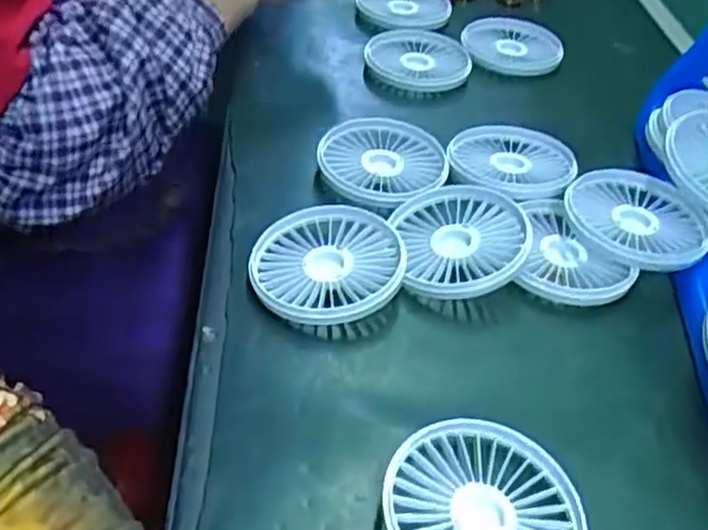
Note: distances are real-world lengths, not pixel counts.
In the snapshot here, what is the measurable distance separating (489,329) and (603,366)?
6.6 cm

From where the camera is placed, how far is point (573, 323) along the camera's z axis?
1.441 ft

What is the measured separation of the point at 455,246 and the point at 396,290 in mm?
54

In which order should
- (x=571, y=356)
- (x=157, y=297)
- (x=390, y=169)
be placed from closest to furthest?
(x=571, y=356)
(x=390, y=169)
(x=157, y=297)

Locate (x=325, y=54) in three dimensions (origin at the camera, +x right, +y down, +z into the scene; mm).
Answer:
(-27, -199, 706)

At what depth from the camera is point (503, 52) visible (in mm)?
706

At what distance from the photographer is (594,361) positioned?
41.2 centimetres

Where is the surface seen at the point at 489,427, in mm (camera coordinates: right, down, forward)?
(64, 77, 352)

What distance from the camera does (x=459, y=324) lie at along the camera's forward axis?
1.425 feet

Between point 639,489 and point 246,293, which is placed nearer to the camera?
point 639,489

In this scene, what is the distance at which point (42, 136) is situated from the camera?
0.419 metres

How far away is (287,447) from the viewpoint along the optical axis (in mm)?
354

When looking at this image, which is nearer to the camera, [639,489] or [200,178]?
[639,489]

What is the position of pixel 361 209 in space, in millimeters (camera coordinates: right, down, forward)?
(5, -35, 465)

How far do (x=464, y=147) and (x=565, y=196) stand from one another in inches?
3.63

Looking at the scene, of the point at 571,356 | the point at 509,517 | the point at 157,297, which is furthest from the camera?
the point at 157,297

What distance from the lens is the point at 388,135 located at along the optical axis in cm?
55.8

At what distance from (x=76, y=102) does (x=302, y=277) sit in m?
0.167

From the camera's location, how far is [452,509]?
0.322 meters

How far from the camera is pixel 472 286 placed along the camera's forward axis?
0.428 metres

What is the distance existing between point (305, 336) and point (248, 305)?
0.124 feet

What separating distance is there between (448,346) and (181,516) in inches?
6.66

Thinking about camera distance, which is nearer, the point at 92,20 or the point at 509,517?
the point at 509,517
